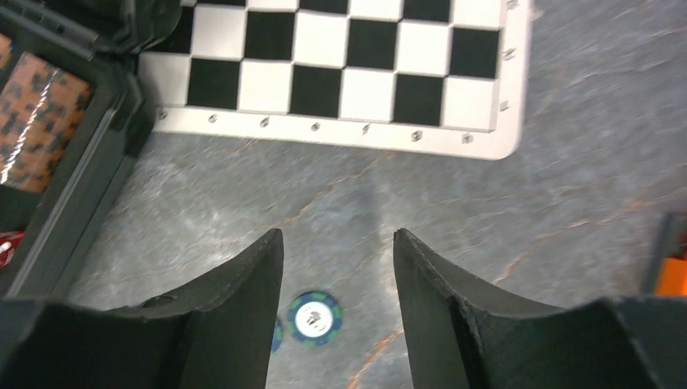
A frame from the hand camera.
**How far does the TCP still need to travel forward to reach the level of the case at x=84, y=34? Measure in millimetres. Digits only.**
115

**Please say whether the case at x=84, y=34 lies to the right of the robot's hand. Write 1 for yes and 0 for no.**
0

